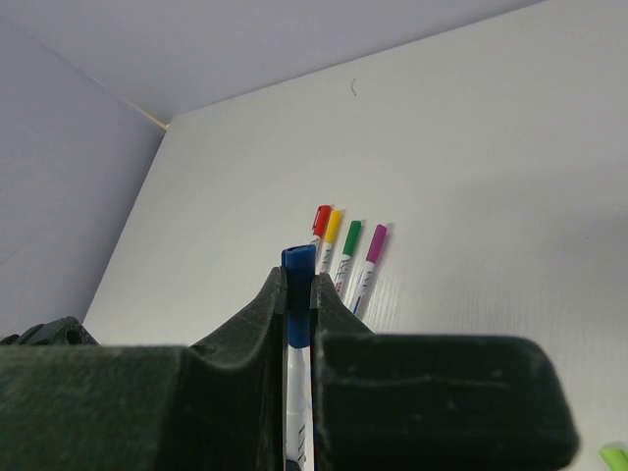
pixel (459, 55) camera distance - 46.7 cm
pixel (583, 96) distance from lens - 36.3 cm
distance from camera to pixel (376, 238) - 41.2 cm
depth separation pixel (413, 257) to pixel (217, 180) - 25.4 cm
distance from pixel (417, 172) to pixel (583, 96) - 16.9 cm
pixel (352, 236) depth estimate - 43.6 cm
